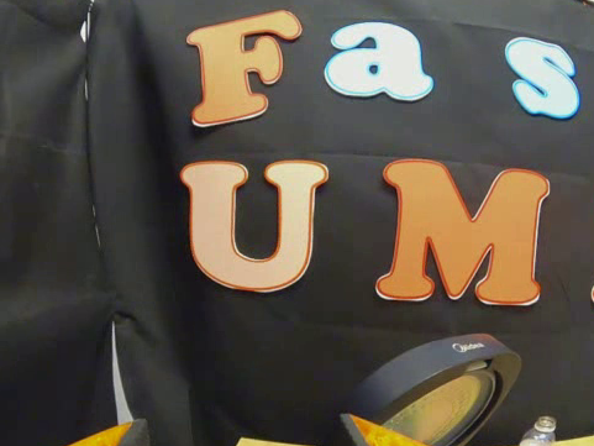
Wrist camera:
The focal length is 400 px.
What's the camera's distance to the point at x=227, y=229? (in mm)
846 millimetres
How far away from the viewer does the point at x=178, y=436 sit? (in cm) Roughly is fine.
92 centimetres
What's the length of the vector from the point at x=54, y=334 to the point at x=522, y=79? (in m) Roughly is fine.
1.20 metres
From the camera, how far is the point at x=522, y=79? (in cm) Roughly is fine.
75 centimetres
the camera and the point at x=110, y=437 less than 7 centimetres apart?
no
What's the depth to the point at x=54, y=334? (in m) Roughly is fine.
0.65 metres
